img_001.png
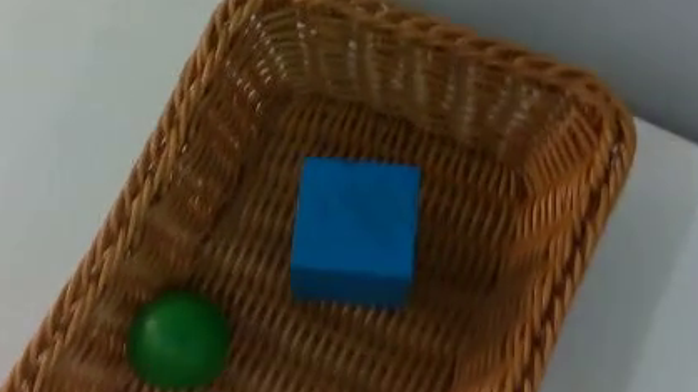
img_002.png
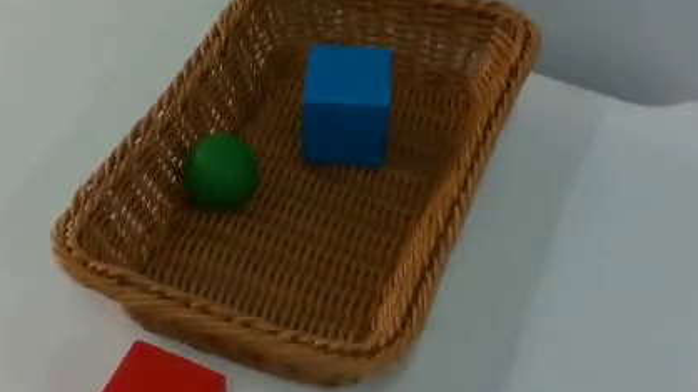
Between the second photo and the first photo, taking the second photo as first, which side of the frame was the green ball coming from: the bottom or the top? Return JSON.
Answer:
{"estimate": "the top"}
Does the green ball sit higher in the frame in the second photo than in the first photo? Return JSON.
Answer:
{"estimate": "yes"}
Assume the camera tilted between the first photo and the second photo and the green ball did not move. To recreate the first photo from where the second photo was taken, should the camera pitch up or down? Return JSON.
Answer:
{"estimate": "up"}
